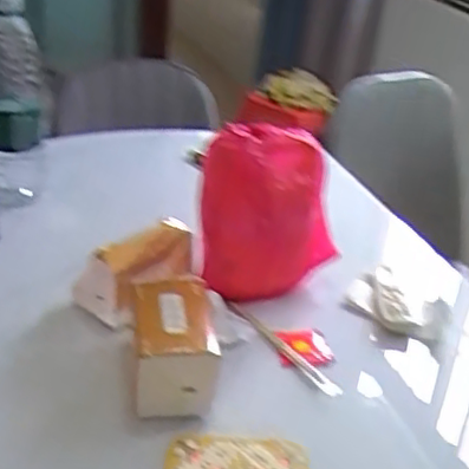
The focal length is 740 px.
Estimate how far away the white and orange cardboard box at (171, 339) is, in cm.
85.7
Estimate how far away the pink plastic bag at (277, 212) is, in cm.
99.2
